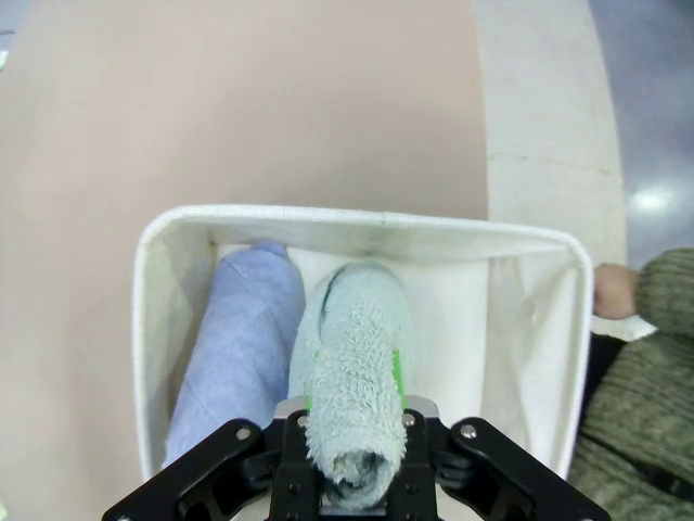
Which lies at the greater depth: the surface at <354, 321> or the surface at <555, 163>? The surface at <555, 163>
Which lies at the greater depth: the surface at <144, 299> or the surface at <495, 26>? The surface at <495, 26>
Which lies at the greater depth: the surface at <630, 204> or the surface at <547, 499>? The surface at <630, 204>
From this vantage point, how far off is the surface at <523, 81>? 1.29 meters
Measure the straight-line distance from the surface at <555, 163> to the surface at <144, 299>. 1.46 meters
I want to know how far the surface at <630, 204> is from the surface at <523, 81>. 0.68 meters
